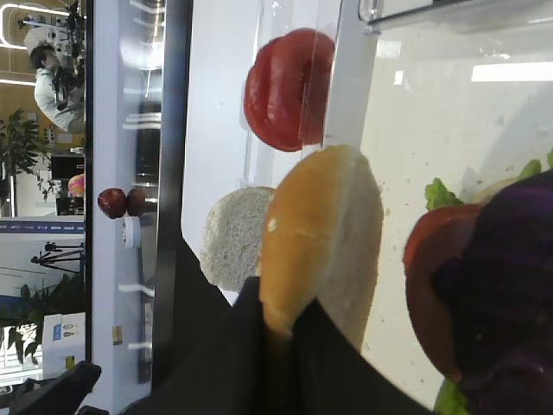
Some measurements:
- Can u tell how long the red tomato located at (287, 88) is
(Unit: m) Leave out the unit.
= 0.082
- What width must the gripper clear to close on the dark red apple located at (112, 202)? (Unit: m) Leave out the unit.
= 0.075
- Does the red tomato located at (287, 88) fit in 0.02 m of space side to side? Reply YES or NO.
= NO
